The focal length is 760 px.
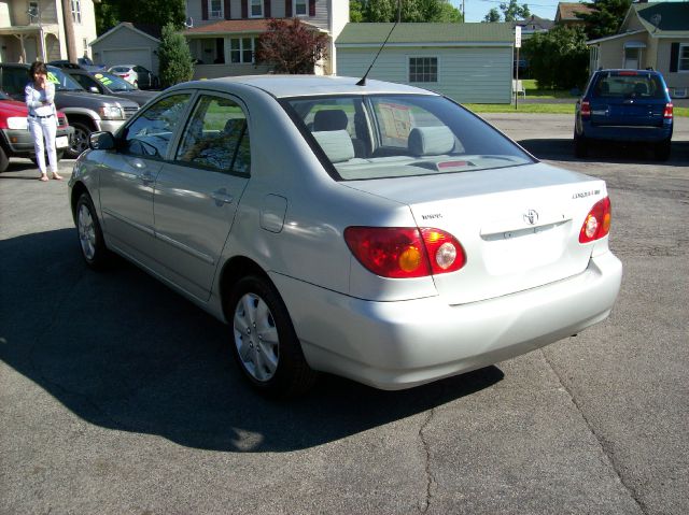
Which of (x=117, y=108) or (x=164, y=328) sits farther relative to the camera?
(x=117, y=108)

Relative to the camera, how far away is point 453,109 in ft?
16.4

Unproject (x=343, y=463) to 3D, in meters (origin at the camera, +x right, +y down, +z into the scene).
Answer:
(0.00, 0.95, 3.50)

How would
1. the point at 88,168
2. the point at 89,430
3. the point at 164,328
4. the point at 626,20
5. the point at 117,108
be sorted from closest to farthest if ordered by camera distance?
the point at 89,430
the point at 164,328
the point at 88,168
the point at 117,108
the point at 626,20

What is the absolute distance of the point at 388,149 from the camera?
455cm

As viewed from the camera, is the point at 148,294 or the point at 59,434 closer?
the point at 59,434

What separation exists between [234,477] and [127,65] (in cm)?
5084

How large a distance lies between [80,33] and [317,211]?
55.3m

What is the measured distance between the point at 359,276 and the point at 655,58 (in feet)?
139

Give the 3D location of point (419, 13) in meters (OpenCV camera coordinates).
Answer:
(7.26, -23.71, 73.62)

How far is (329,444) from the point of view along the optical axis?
12.1 ft

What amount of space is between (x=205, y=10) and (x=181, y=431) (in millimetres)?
46148

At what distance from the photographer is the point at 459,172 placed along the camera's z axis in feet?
13.3

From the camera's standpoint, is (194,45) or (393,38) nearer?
(393,38)

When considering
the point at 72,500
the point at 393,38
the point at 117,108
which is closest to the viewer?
the point at 72,500

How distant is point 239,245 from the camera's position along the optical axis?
4.08 metres

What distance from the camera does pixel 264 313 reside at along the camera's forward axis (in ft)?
13.1

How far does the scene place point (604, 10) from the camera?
178 feet

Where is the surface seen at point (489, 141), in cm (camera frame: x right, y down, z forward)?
(90, -72, 470)

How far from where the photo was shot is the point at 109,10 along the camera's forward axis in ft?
230

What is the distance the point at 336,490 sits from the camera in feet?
10.7

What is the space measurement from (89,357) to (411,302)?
2410 mm

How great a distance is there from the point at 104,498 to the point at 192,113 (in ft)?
8.57
